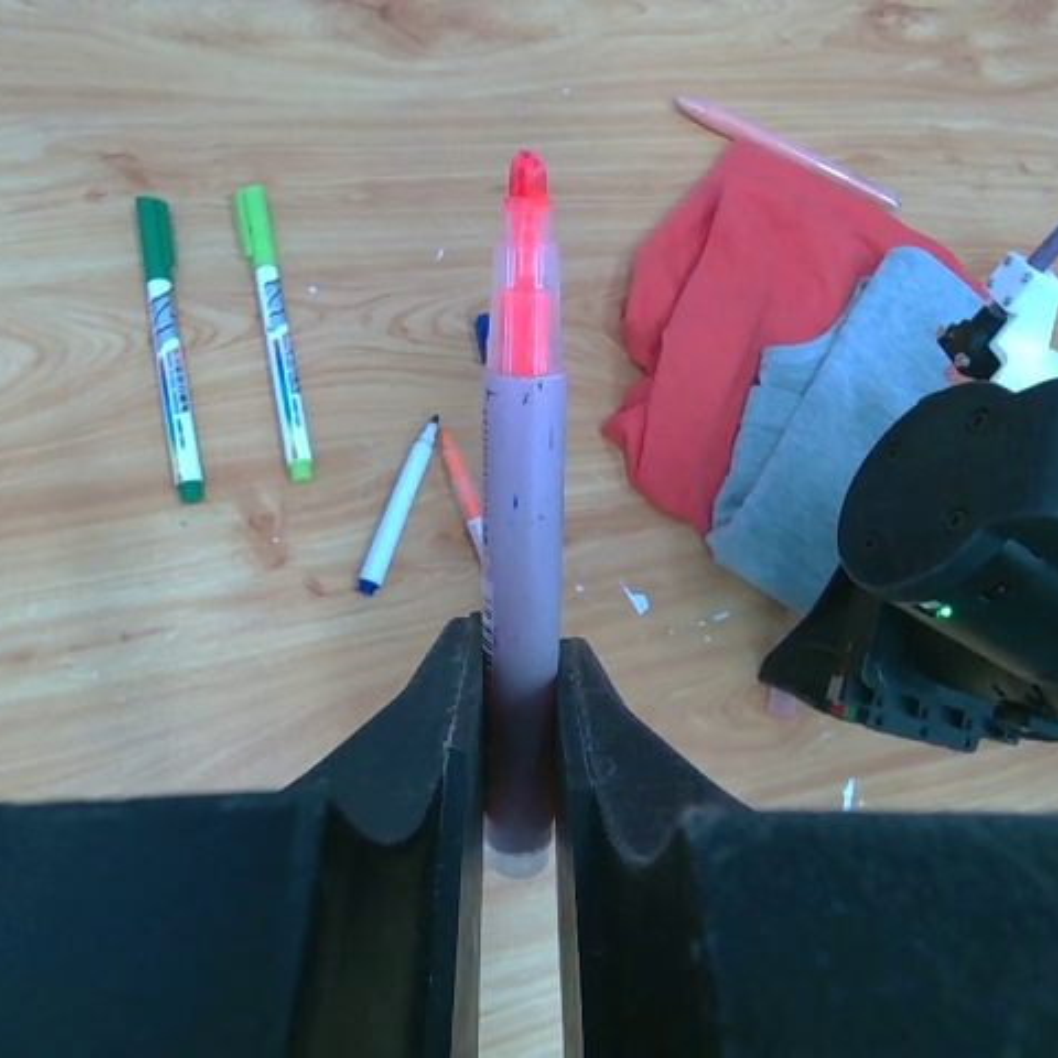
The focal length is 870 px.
Question: Quick question, how long is the pink pen seen at x=525, y=384?
Answer: 100 millimetres

Question: Depth reading at the light green pen seen at x=252, y=203?
Answer: 387 millimetres

Question: Do you know how wide the pink pen seen at x=525, y=384 is?
Answer: 10 millimetres

